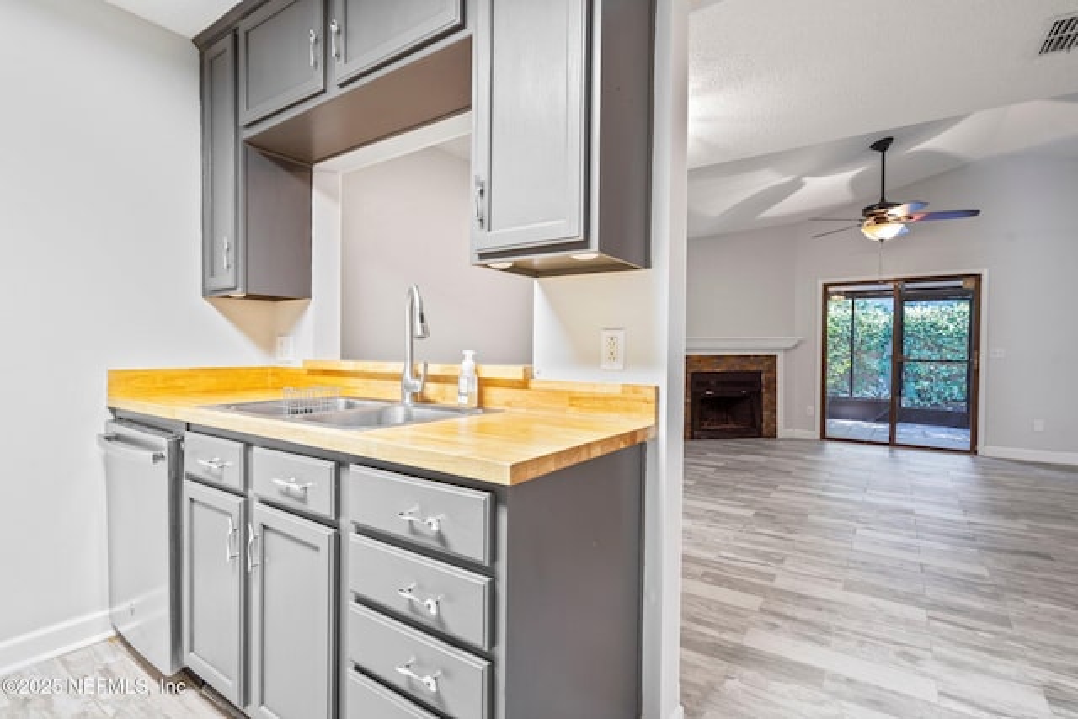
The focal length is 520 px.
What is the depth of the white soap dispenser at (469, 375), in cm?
172.1
